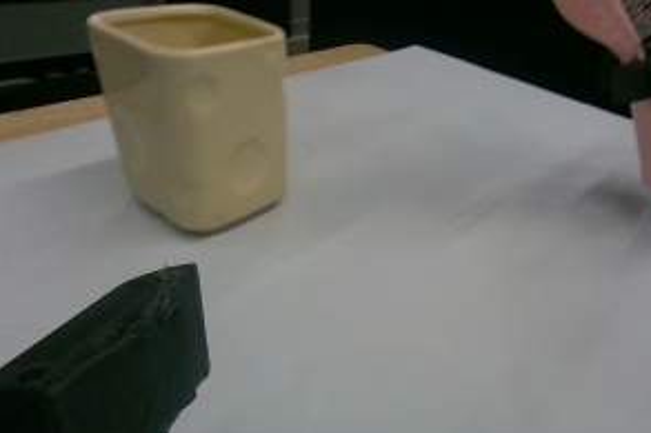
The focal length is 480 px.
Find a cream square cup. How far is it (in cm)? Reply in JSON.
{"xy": [189, 58], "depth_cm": 22.7}
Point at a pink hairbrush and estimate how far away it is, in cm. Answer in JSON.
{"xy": [614, 23], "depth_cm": 28.5}
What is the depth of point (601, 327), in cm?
28.0
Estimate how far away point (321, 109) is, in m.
0.473
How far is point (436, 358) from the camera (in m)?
0.245
